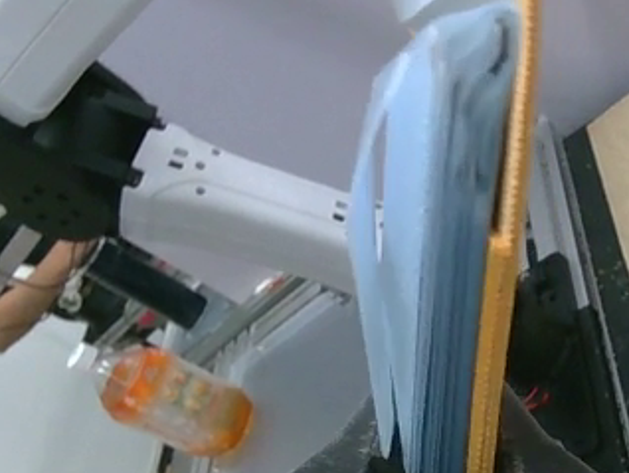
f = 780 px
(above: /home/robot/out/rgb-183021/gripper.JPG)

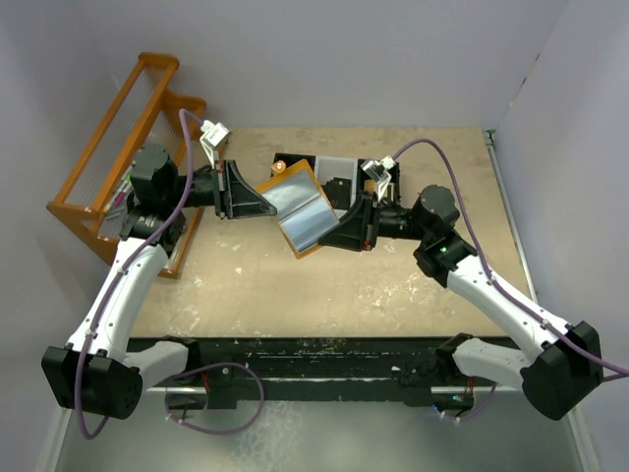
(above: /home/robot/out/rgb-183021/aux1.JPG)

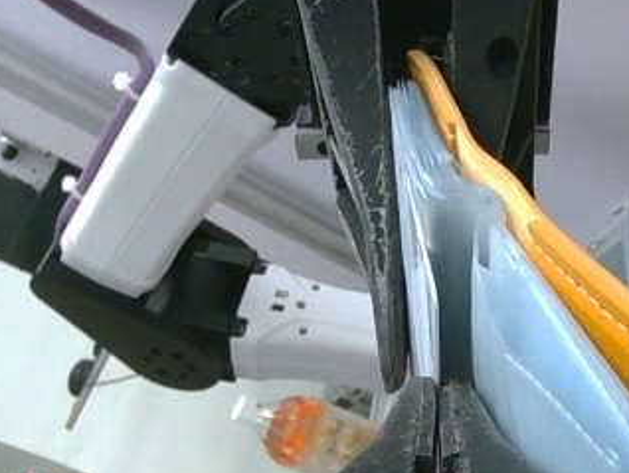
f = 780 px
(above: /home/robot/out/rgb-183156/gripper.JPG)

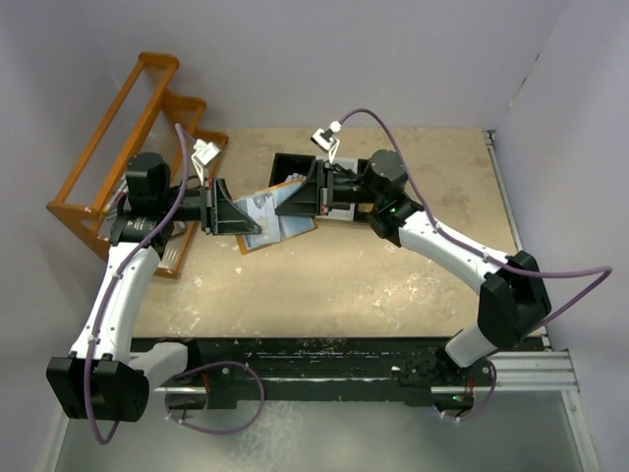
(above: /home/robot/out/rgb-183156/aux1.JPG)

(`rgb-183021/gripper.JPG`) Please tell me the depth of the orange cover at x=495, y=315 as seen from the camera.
93 mm.
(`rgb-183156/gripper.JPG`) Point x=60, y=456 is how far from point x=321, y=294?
2498 mm.
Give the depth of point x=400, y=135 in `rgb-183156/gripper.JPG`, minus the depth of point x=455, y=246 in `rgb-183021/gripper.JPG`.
73 mm.
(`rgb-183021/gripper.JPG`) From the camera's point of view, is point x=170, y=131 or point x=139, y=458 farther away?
Point x=139, y=458.
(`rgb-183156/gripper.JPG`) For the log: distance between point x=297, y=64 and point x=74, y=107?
517 mm.
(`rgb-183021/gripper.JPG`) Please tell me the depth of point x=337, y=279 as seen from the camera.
518 mm.
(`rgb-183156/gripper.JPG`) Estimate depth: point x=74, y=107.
783 mm.
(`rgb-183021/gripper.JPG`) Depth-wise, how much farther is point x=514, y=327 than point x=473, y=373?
458 mm.
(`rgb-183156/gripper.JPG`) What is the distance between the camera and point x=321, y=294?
503 mm.
